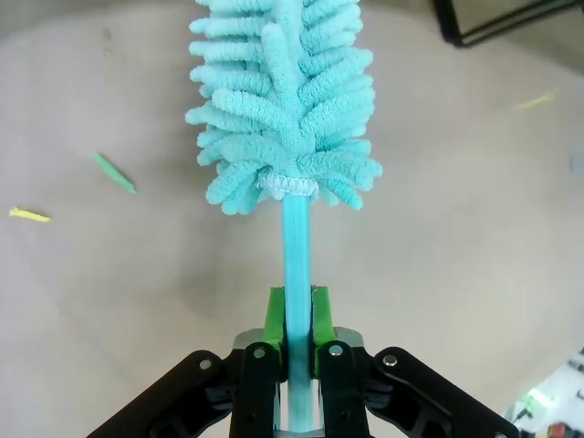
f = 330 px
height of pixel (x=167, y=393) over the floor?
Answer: around 0.112 m
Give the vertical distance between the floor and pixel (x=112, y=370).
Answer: around 0.000 m
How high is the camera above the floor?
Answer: around 0.201 m
